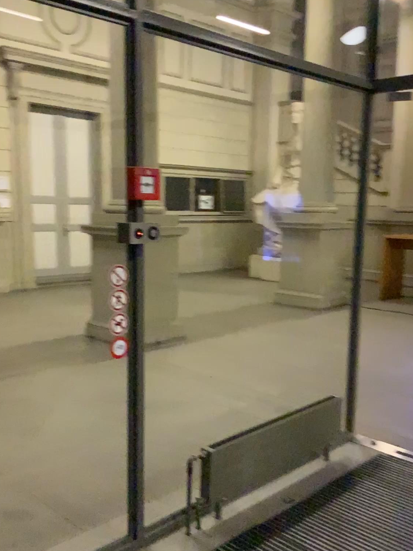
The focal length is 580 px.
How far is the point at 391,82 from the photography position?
3642 millimetres

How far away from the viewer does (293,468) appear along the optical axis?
341cm

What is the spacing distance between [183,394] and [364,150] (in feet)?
7.76

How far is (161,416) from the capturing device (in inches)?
169

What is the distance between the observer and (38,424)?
13.4ft

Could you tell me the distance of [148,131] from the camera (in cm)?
251

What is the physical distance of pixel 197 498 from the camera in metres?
2.80

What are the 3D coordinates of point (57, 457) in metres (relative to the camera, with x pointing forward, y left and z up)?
(3.57, 0.92, -1.12)

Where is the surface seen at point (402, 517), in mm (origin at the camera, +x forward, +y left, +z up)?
(2953, -1010, -1247)

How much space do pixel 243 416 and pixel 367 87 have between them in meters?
2.54

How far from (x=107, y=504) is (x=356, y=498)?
135 centimetres

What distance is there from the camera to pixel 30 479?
3246 mm

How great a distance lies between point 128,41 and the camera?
2400 mm

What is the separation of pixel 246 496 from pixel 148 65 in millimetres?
2186

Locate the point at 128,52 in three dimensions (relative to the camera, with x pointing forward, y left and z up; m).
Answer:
(2.42, 0.32, 0.92)

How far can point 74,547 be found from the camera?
2583 mm
